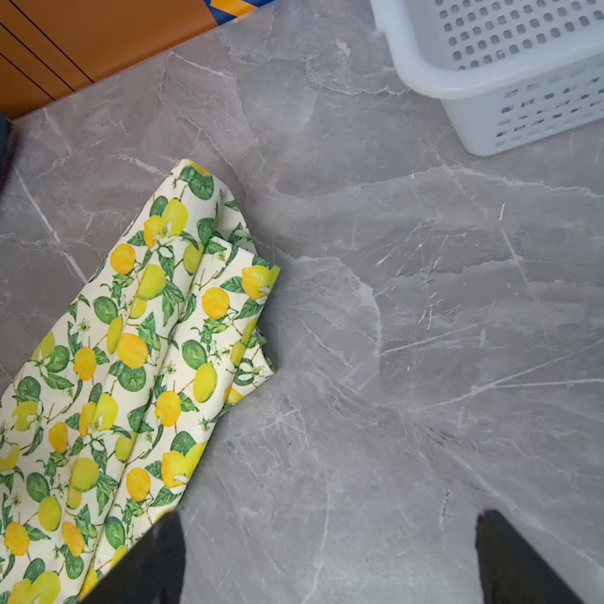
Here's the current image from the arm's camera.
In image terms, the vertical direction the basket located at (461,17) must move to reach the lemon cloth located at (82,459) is down.
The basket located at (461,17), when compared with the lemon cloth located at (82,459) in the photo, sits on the right.
